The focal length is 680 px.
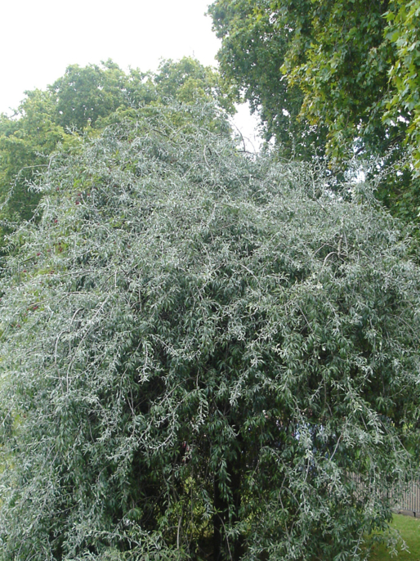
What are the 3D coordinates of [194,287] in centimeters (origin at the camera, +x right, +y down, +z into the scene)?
(-17, 8, 754)

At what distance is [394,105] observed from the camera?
29.5 ft

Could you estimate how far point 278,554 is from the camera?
719 cm

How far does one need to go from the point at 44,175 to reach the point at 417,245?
17.5 feet

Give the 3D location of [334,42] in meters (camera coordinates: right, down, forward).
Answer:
(2.02, -3.84, 11.35)

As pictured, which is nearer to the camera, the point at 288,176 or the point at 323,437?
the point at 323,437

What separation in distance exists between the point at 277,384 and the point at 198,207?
2263mm

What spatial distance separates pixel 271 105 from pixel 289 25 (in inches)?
293

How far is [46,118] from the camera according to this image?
92.1ft

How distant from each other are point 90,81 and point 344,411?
2630 centimetres

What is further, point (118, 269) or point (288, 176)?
point (288, 176)

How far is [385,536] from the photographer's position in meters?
7.37

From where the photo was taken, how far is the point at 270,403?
7.60 m

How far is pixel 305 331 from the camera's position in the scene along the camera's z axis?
25.0 feet

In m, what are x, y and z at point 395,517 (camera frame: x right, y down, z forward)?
(3.69, 4.71, 13.14)

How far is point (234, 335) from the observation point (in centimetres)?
742

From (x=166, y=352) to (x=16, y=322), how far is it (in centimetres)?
211

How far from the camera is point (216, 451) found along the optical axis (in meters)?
7.37

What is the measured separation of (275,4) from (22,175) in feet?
51.4

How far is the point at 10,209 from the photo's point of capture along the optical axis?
26465 millimetres
